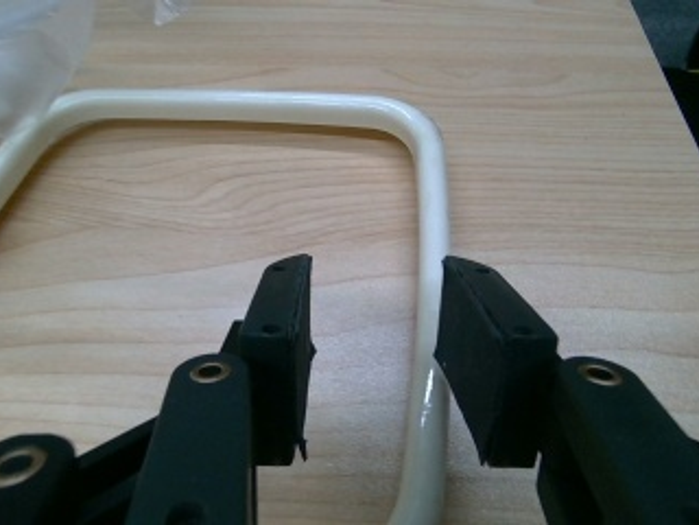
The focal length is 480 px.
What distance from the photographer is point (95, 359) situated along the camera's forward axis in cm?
13.8

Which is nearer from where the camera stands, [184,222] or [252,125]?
[184,222]

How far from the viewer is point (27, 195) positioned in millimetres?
176

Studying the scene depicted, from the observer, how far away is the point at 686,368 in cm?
13.1

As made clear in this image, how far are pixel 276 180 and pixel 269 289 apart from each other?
9.8 centimetres

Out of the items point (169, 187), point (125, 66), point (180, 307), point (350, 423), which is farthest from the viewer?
point (125, 66)

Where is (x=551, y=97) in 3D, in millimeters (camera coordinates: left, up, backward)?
(-83, 68, -197)

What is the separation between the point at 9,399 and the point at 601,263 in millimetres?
181

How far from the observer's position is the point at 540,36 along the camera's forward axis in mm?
223

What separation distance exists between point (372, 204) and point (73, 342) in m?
0.106

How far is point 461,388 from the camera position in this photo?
3.39 inches

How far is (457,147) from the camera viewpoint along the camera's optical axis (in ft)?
0.600

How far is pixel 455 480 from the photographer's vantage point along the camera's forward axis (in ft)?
0.384

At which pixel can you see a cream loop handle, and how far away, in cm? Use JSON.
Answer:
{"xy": [202, 110], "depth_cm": 19.1}

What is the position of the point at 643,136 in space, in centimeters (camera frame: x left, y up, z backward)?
(-11.2, 4.8, -18.3)

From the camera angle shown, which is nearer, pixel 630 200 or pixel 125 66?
pixel 630 200

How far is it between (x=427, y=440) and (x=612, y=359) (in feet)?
0.194

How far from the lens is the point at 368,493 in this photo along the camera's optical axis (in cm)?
11.6
